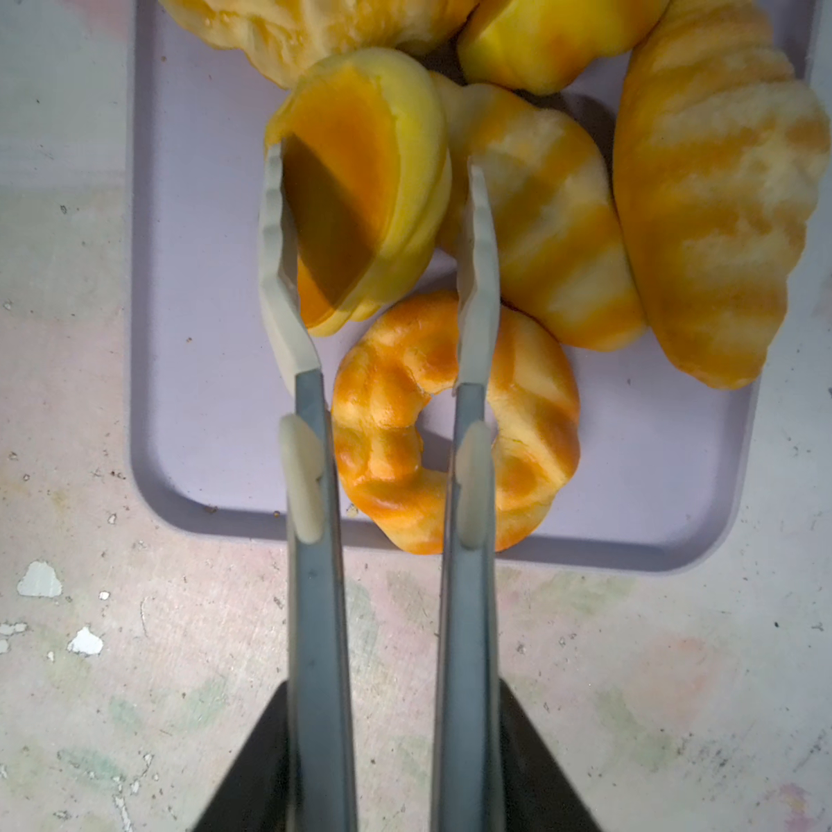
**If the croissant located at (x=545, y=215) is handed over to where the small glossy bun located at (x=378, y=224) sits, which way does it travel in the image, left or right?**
left

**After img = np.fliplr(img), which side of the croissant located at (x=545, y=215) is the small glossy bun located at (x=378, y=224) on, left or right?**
right

